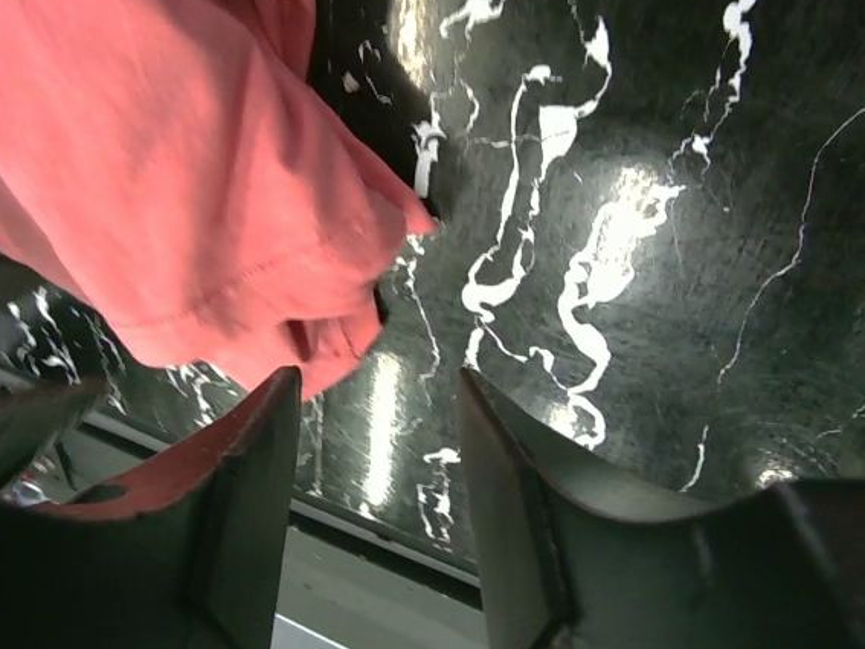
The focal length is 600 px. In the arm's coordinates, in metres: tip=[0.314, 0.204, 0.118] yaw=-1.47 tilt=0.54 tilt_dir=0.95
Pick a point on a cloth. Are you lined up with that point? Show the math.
Cloth: at (99, 98)
Going straight down, the gripper lands at: (491, 225)
Error right in the picture ≈ -0.089 m
Error up in the picture ≈ 0.059 m
Picture right, in the arm's axes = (cos(yaw), sin(yaw)) = (cos(-1.47), sin(-1.47)) = (0.101, -0.995)
Picture up, in the arm's axes = (-sin(yaw), cos(yaw)) = (0.995, 0.101)
Move = error right · picture right + error up · picture up = -0.089 · (0.101, -0.995) + 0.059 · (0.995, 0.101) = (0.050, 0.095) m
Target = tip + move = (0.314, 0.204) + (0.050, 0.095) = (0.364, 0.299) m
Length of the move = √(0.050² + 0.095²) = 0.107 m
Lined up (within 0.02 m)? 0.107 ≥ 0.02, so no
